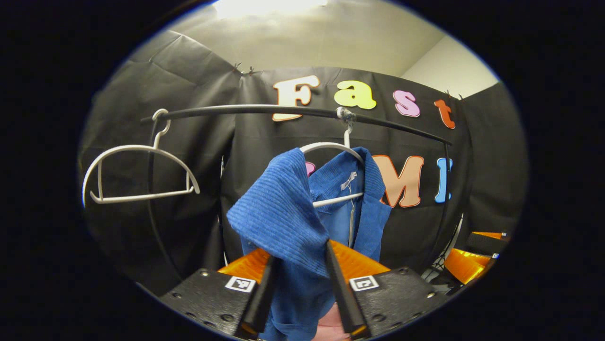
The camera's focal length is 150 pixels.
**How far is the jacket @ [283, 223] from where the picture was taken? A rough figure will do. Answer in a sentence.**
I'd estimate 4 in.

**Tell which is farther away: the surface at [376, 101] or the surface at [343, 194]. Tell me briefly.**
Farther: the surface at [376, 101]

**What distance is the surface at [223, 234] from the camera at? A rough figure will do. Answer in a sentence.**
The surface at [223, 234] sits about 26 in away.

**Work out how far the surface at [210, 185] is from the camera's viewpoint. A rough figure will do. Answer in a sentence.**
Its depth is about 24 in.

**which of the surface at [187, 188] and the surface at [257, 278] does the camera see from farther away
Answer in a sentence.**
The surface at [187, 188] is deeper.

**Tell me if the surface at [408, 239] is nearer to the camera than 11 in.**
no

